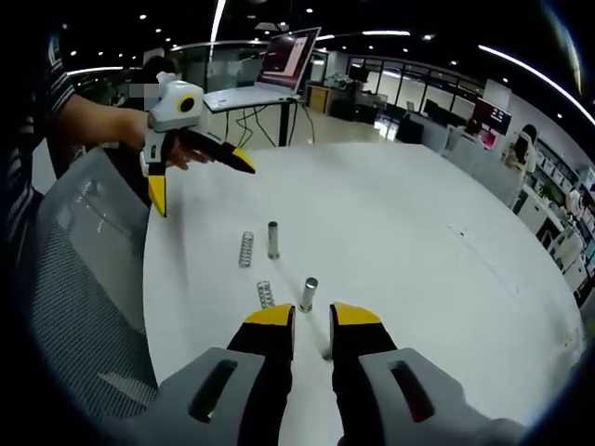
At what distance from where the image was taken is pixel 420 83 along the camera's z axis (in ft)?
10.97

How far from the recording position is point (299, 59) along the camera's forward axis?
433 mm

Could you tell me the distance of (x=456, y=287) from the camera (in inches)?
9.48

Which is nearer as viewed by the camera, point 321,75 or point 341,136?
point 341,136

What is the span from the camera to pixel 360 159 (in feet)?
1.86

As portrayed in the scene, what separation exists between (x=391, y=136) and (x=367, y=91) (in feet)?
4.95

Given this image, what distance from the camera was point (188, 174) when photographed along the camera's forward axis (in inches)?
16.21

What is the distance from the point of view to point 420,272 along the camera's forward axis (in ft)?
0.87

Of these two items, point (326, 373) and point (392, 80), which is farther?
point (392, 80)

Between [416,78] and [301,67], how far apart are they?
16.904ft

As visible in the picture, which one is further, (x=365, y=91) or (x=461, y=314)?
(x=365, y=91)

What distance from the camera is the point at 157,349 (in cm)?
13.8

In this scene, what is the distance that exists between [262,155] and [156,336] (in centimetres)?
48.3

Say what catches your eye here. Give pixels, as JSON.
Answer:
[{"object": "mesh chair", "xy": [83, 279]}]

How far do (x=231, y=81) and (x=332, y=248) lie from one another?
17.234 feet

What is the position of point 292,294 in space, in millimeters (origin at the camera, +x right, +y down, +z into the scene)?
(-14, 86, 225)

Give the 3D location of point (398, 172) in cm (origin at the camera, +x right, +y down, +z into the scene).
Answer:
(28.5, -15.0, 53.6)

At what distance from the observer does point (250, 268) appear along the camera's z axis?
0.25 metres
